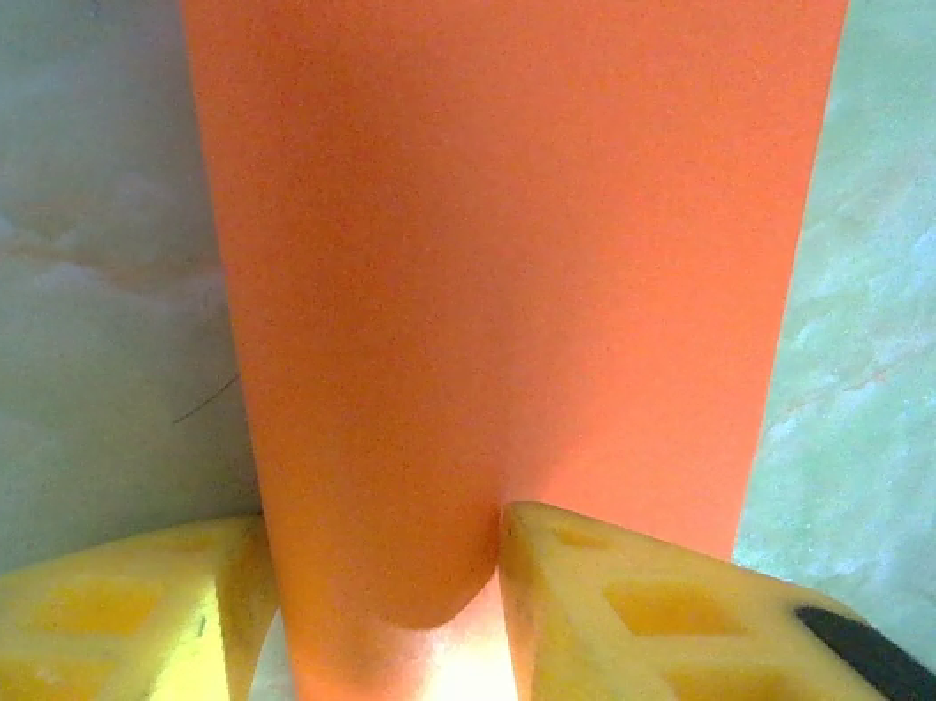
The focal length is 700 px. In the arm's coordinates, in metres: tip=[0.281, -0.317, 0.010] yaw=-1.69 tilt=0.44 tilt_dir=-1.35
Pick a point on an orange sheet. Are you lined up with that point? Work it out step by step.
Orange sheet: pixel (508, 89)
Spot straight below the gripper: (377, 493)
Gap right in the image ≈ 0.013 m
Gap up in the image ≈ 0.054 m
Image right, in the arm's axes = (cos(yaw), sin(yaw)) = (cos(-1.69), sin(-1.69)) = (-0.119, -0.993)
Image up, in the arm's axes = (-sin(yaw), cos(yaw)) = (0.993, -0.119)
Move = gap right · image right + gap up · image up = 0.013 · (-0.119, -0.993) + 0.054 · (0.993, -0.119) = (0.052, -0.019) m
Target = tip + move = (0.281, -0.317) + (0.052, -0.019) = (0.333, -0.336) m
Distance to move = √(0.052² + (-0.019)²) = 0.055 m
Lined up (within 0.02 m)? 0.055 ≥ 0.02, so no
